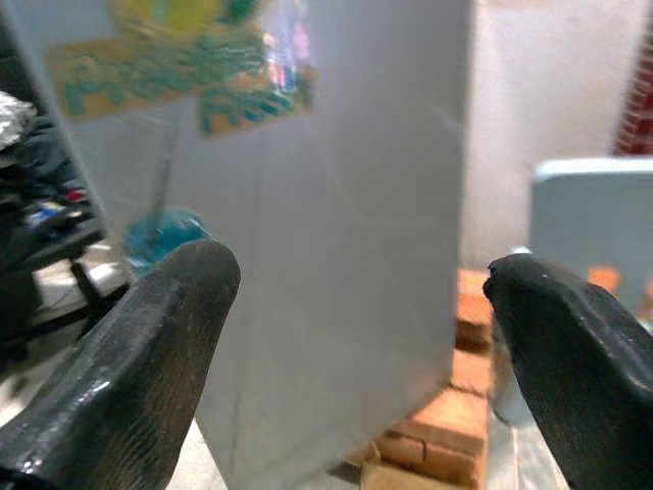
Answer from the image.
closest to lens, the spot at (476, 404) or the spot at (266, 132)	The spot at (266, 132).
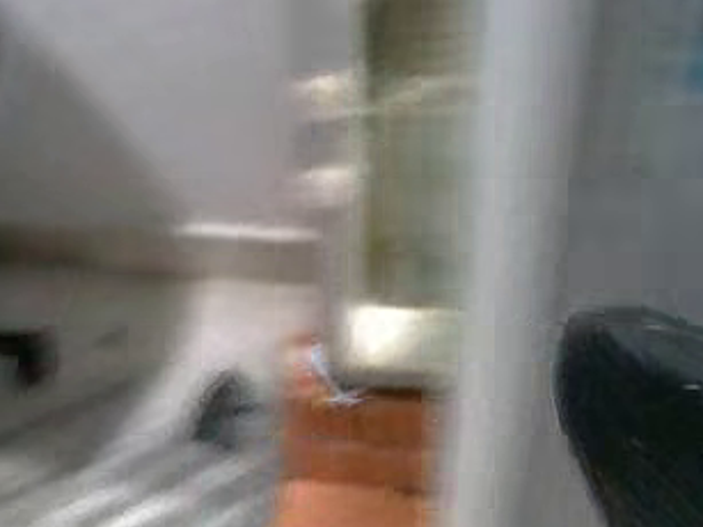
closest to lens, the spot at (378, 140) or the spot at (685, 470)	The spot at (685, 470).
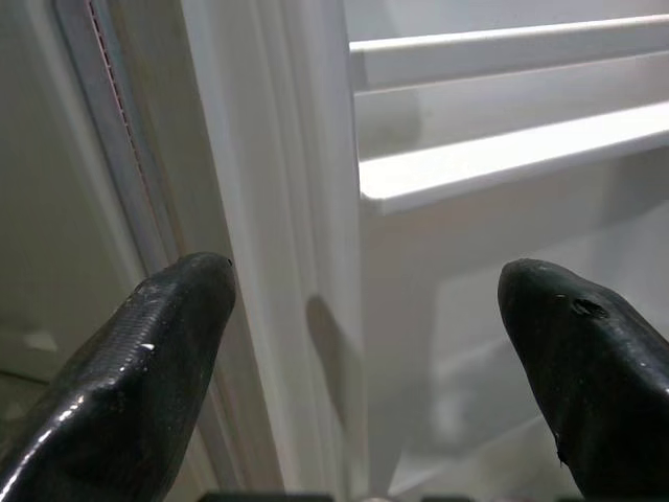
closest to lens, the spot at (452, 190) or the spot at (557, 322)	The spot at (557, 322).
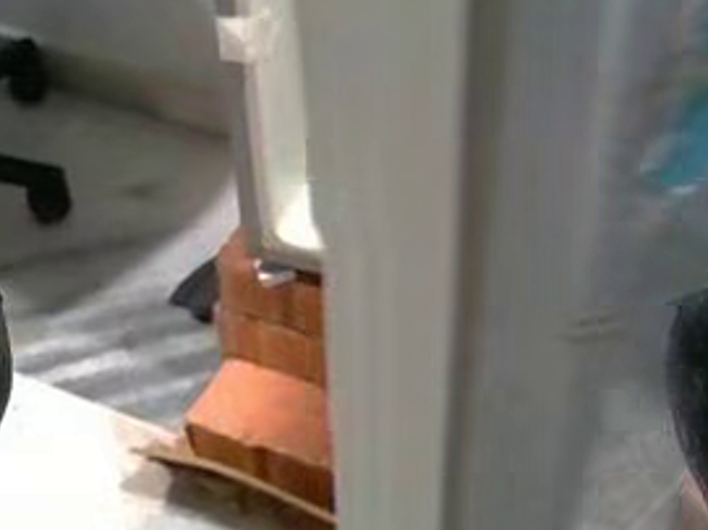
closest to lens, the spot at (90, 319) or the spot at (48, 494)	The spot at (48, 494).
